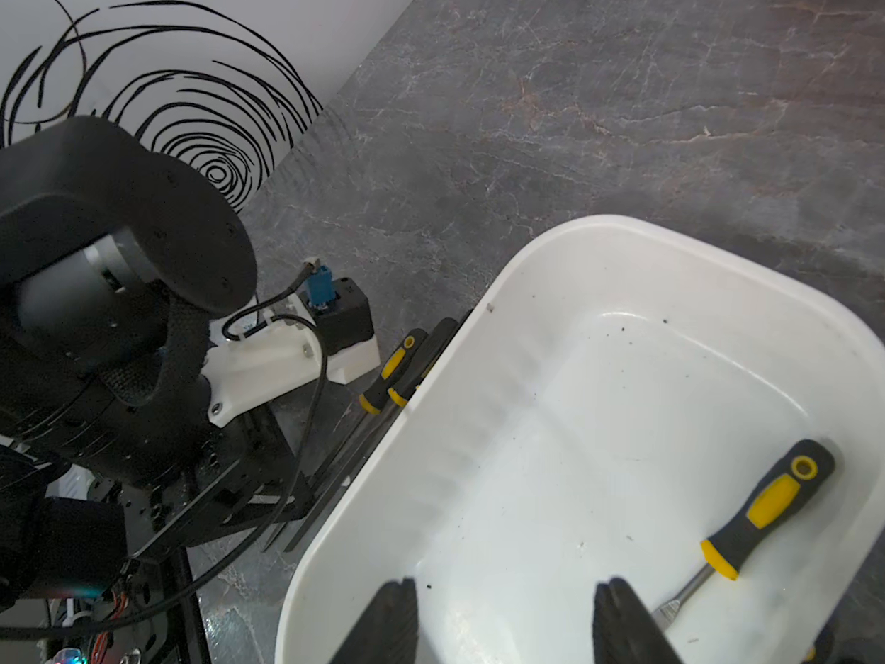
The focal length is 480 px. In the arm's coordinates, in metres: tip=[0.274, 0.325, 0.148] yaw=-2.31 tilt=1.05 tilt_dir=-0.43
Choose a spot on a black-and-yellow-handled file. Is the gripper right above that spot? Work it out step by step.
Black-and-yellow-handled file: pixel (802, 470)
Where the gripper would land: (658, 609)
Offset right in the image: about 0.064 m
Offset up in the image: about 0.045 m
Image right, in the arm's axes = (cos(yaw), sin(yaw)) = (cos(-2.31), sin(-2.31)) = (-0.674, -0.739)
Image up, in the arm's axes = (-sin(yaw), cos(yaw)) = (0.739, -0.674)
Move = offset right * image right + offset up * image up = 0.064 * (-0.674, -0.739) + 0.045 * (0.739, -0.674) = (-0.010, -0.078) m
Goal = tip + move = (0.274, 0.325) + (-0.010, -0.078) = (0.264, 0.247) m
Length of the move = sqrt((-0.010)^2 + (-0.078)^2) = 0.079 m
Lined up (within 0.02 m)? 0.079 >= 0.02, so no
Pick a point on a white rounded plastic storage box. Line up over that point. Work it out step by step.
White rounded plastic storage box: pixel (641, 363)
Where the gripper would land: (658, 609)
Offset right in the image: about 0.008 m, ignoring height (the point only appears left of the landing spot because of the viewpoint)
Offset up in the image: about 0.103 m
Image right, in the arm's axes = (cos(yaw), sin(yaw)) = (cos(-2.31), sin(-2.31)) = (-0.674, -0.739)
Image up, in the arm's axes = (-sin(yaw), cos(yaw)) = (0.739, -0.674)
Move = offset right * image right + offset up * image up = 0.008 * (-0.674, -0.739) + 0.103 * (0.739, -0.674) = (0.071, -0.075) m
Goal = tip + move = (0.274, 0.325) + (0.071, -0.075) = (0.345, 0.250) m
Length of the move = sqrt(0.071^2 + (-0.075)^2) = 0.103 m
Lined up to begin with (within 0.02 m)? 0.103 >= 0.02, so no
